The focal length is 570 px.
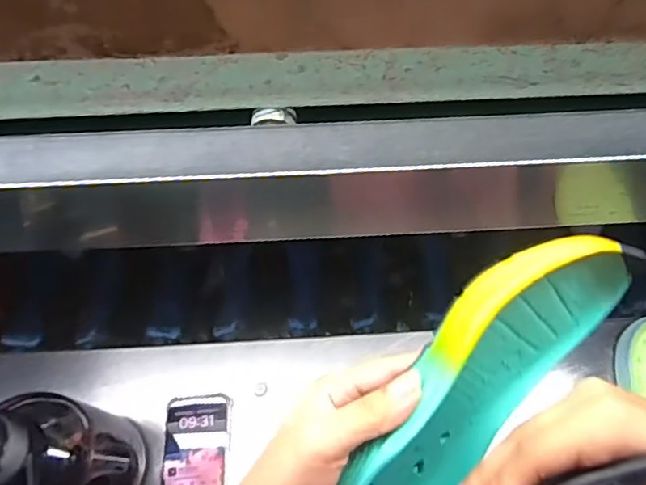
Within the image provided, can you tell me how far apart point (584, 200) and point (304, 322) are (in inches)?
17.67

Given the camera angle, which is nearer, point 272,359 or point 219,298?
point 272,359

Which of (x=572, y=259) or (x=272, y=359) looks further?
(x=272, y=359)

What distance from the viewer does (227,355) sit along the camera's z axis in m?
0.79

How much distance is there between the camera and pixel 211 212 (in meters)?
0.87

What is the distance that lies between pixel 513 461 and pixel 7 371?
771mm

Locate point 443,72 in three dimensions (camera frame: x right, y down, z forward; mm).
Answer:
(90, -125, 403)

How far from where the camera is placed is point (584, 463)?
233mm

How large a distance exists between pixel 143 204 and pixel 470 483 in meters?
0.58

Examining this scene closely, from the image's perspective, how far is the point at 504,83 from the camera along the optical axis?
0.39 metres

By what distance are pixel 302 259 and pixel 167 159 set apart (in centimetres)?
50.5

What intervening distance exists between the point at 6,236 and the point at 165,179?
0.34m

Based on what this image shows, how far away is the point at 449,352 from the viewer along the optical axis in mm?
268

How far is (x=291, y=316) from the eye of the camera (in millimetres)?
878

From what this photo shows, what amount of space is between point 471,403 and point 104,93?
0.33 metres

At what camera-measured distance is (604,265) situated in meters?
0.28

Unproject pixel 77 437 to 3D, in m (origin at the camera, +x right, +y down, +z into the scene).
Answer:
(-0.236, 0.191, 0.634)

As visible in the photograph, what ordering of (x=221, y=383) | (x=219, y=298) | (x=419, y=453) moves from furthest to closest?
(x=219, y=298), (x=221, y=383), (x=419, y=453)

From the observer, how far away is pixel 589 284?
0.960 feet

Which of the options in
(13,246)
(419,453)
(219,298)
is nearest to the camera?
(419,453)

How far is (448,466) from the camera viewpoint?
0.31 meters

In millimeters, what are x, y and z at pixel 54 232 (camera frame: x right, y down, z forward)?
(-279, -14, 672)

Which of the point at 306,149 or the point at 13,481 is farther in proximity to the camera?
the point at 13,481
